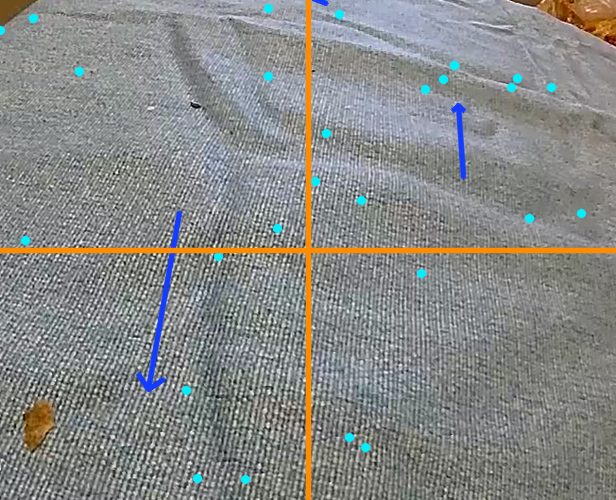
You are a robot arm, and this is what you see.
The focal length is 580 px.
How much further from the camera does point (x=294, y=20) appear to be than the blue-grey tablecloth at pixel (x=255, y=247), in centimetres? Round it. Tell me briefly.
Approximately 13 cm.
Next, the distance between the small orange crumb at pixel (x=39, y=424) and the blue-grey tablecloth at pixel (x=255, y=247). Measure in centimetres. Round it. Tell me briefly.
Roughly 8 cm in a straight line.
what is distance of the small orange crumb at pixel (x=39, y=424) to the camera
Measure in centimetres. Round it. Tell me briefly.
Its depth is about 11 cm.
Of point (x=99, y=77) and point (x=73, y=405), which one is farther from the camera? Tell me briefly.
point (x=99, y=77)
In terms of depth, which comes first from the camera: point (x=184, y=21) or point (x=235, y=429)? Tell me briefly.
It's point (x=235, y=429).
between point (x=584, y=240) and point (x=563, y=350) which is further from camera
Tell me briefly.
point (x=584, y=240)
